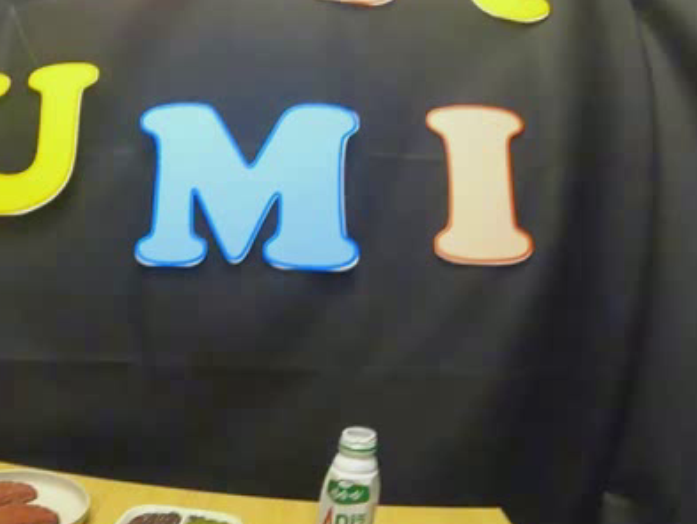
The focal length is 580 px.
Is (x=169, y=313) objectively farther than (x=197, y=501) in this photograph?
Yes

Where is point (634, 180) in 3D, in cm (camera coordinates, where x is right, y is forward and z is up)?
(50.5, 92.7, 18.1)

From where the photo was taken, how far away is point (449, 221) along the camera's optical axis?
2.988 feet

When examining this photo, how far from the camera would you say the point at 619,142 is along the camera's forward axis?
92.8 cm

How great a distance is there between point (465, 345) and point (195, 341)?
1.390 ft

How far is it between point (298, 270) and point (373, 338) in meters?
0.164

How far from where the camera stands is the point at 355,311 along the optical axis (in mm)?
890

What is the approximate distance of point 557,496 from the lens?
35.50 inches

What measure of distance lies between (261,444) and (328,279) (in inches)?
12.46

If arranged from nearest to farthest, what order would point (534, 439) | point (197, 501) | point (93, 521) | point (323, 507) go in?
point (323, 507) → point (93, 521) → point (197, 501) → point (534, 439)

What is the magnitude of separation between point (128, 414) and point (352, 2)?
0.869 meters

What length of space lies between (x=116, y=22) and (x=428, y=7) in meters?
0.521

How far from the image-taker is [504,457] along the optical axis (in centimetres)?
90.3

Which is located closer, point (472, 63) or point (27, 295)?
point (27, 295)

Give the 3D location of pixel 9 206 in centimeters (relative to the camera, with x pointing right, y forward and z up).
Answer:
(-52.8, 81.6, 12.1)

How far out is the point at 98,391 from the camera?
83.3 cm

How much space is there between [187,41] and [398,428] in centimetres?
78.8

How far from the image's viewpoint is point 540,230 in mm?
926

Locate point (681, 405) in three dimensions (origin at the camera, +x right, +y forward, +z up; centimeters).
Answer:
(53.6, 77.8, -21.9)

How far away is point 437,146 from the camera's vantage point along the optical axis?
912 millimetres

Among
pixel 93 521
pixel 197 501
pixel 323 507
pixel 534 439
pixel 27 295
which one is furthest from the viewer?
pixel 534 439

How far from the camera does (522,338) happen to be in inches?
35.74

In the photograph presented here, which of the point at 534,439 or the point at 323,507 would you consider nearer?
the point at 323,507
